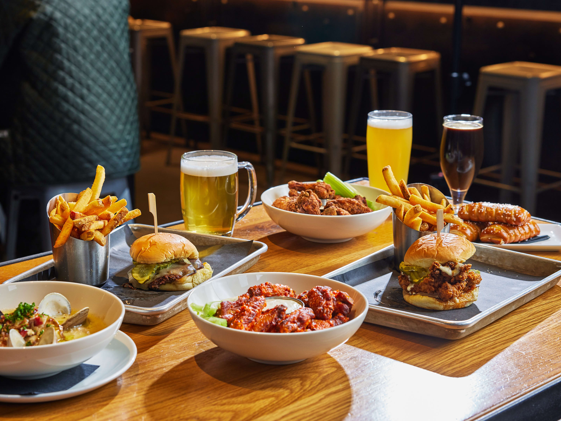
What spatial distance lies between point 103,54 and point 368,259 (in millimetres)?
1973

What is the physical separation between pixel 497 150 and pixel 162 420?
12.8 ft

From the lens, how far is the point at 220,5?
5.82 m

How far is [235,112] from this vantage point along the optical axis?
19.4 ft

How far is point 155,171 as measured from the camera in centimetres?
556

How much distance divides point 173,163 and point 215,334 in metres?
5.10

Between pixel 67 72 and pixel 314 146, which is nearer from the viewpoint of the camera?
pixel 67 72

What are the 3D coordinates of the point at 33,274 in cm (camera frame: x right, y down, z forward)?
(-44, 11, 112)

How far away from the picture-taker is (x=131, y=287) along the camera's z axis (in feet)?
3.63

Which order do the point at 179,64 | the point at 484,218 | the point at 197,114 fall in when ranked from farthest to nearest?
the point at 197,114 → the point at 179,64 → the point at 484,218

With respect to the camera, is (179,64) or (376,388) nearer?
(376,388)

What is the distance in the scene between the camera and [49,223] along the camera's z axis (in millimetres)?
1087

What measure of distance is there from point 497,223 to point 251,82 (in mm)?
4243

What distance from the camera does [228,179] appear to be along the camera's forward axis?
1.40m

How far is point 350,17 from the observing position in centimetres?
484

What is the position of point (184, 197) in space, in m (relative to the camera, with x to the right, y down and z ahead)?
(-0.21, -0.03, 1.43)

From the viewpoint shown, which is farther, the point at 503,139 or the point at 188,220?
the point at 503,139

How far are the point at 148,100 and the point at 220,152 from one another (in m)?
5.47

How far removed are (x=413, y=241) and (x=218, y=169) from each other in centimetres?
45

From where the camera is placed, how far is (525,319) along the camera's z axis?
1068 mm

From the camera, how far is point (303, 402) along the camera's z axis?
814mm

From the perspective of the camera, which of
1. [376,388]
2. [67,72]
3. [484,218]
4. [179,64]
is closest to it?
[376,388]

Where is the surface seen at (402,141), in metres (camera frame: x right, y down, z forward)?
(0.32, -0.18, 1.68)
